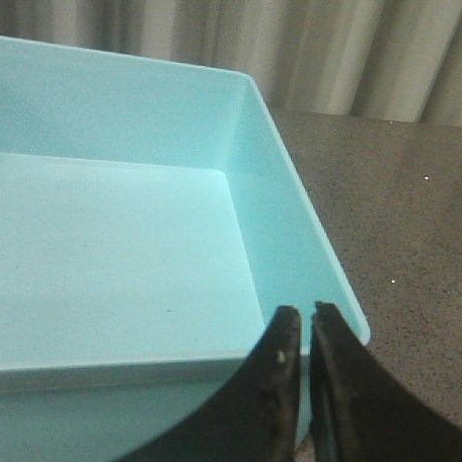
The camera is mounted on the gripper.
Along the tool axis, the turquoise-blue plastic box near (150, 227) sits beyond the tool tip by 280 mm.
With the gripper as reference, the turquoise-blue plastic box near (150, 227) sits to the left.
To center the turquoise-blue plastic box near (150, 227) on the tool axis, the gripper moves 121 mm left and 73 mm down.
